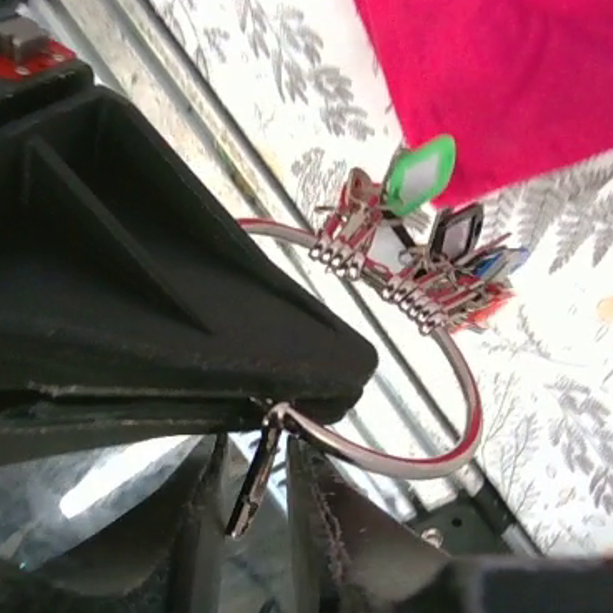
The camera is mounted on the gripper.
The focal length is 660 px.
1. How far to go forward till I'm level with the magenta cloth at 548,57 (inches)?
8.5 in
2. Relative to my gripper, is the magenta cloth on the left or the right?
Right
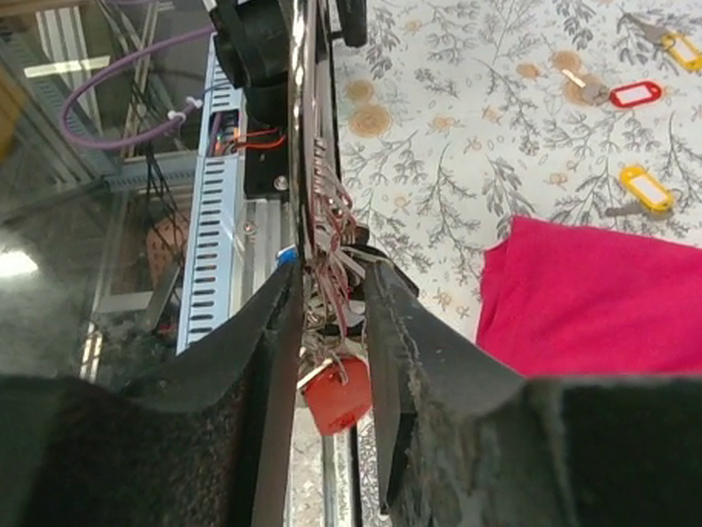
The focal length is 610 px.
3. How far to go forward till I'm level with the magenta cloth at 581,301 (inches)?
5.3 in
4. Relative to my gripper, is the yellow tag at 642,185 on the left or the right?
Right
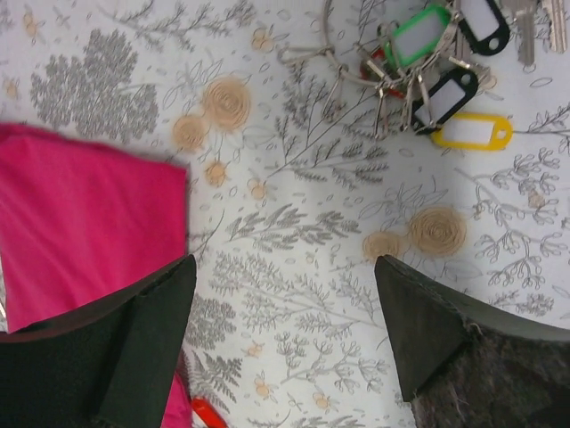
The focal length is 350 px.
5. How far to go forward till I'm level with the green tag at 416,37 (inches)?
5.6 in
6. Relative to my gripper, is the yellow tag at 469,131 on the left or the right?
Right
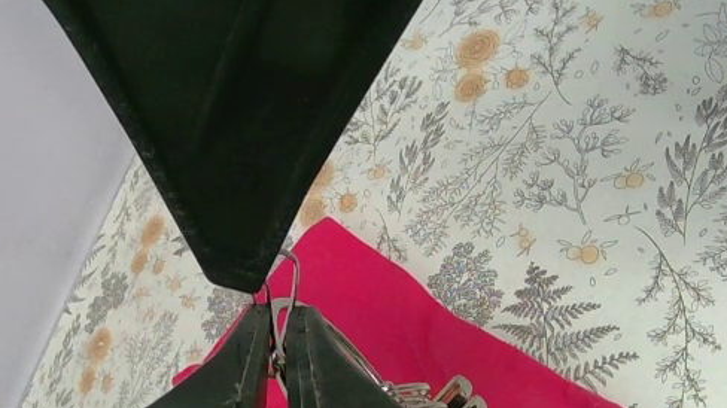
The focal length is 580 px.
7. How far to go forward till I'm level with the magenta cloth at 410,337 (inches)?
5.2 in
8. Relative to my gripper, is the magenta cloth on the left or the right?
Right
